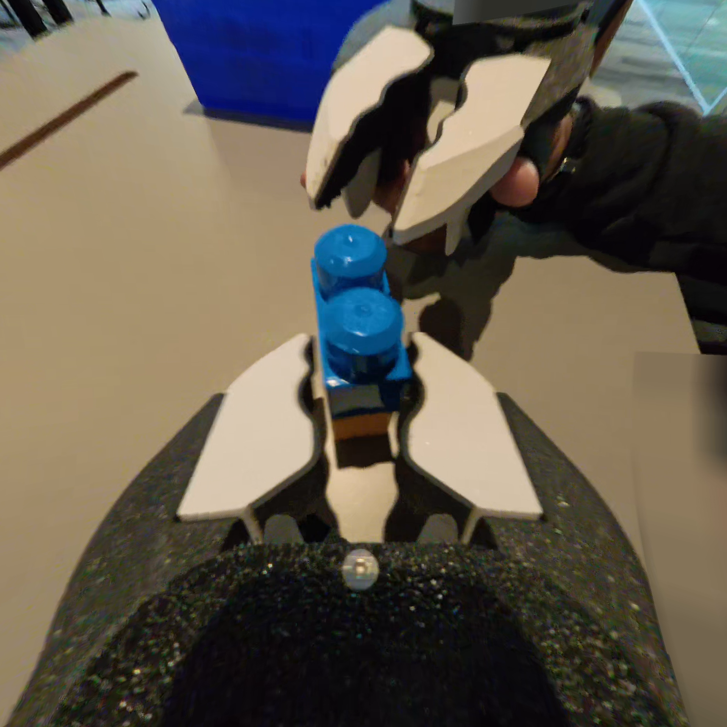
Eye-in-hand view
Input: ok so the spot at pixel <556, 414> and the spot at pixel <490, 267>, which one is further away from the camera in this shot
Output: The spot at pixel <490, 267>
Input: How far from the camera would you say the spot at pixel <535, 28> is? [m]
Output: 0.118 meters
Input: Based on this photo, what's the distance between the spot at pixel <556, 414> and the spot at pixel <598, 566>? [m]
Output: 0.149 meters
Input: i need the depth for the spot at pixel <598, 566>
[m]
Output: 0.055 meters
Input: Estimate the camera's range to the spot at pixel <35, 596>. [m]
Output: 0.134 meters
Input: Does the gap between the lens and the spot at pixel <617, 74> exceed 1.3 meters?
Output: Yes
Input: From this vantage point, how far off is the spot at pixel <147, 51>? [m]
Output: 0.404 meters
